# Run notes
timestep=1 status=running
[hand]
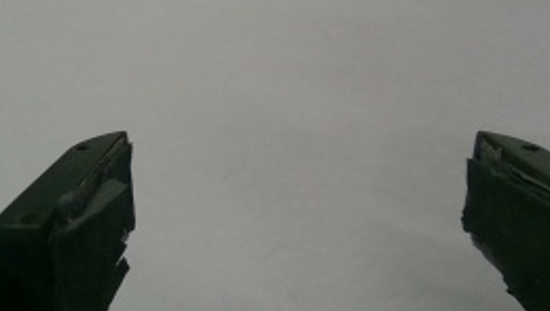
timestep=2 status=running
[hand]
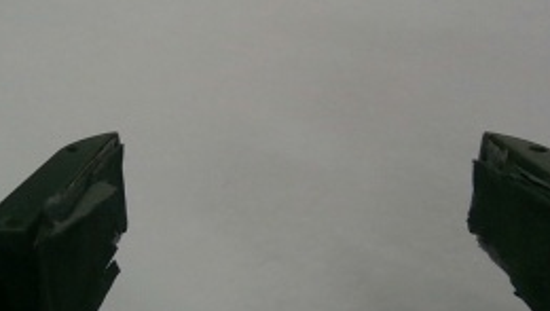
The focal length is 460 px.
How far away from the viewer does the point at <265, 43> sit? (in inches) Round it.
The z-distance from the camera to the point at <265, 43> is 9 inches.
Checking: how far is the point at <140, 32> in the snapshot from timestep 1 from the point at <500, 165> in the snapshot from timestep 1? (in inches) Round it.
The direct distance between the point at <140, 32> in the snapshot from timestep 1 and the point at <500, 165> in the snapshot from timestep 1 works out to 8 inches.
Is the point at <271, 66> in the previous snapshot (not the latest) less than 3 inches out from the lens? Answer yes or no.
no
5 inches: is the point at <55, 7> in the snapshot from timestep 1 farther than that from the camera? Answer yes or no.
yes
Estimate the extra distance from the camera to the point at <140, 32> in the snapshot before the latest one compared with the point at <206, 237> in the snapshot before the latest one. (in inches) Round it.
Along the depth axis, the point at <140, 32> in the snapshot before the latest one lies beyond the point at <206, 237> in the snapshot before the latest one by 2 inches.
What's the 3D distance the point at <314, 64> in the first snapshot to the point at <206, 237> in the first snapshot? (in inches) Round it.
From the point at <314, 64> in the first snapshot to the point at <206, 237> in the first snapshot it is 3 inches.
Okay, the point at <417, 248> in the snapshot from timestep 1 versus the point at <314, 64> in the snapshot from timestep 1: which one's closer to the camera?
Comparing the point at <417, 248> in the snapshot from timestep 1 and the point at <314, 64> in the snapshot from timestep 1, the smaller distance from the camera belongs to the point at <417, 248> in the snapshot from timestep 1.
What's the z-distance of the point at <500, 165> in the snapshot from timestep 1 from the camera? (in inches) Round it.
Seen from the camera, the point at <500, 165> in the snapshot from timestep 1 lies at a depth of 3 inches.
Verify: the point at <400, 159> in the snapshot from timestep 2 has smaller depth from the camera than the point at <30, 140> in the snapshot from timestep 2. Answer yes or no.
yes
